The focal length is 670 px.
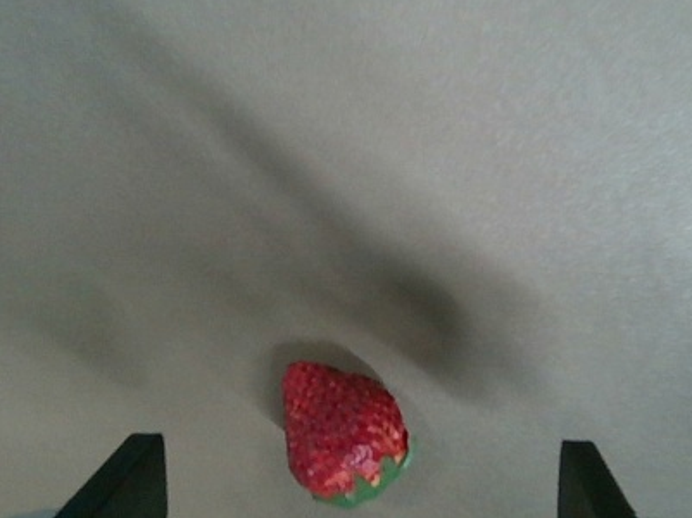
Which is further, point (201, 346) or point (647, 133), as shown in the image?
point (201, 346)

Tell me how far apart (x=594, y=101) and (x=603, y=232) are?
0.106ft

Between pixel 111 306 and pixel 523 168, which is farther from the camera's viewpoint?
pixel 111 306

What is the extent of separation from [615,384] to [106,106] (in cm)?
14.6

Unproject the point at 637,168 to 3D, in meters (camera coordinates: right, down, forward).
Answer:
(0.071, -0.022, 0.155)

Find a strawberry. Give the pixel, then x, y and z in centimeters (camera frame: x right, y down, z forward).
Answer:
(346,430), at (0.0, 4.3, 16.9)

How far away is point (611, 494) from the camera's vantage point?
12.2cm

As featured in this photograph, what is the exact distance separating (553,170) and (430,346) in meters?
0.055

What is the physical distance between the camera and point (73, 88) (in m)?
0.165

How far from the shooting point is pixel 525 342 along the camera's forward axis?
171mm

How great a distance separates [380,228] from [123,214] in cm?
6.4

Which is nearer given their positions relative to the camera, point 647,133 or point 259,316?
point 647,133

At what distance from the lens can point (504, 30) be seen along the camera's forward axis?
0.491ft

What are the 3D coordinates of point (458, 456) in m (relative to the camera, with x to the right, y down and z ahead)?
(0.031, 0.054, 0.182)

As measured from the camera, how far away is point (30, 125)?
0.168 m

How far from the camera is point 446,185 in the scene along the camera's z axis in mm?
161

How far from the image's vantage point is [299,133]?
0.162 meters

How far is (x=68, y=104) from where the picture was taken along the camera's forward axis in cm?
16.6
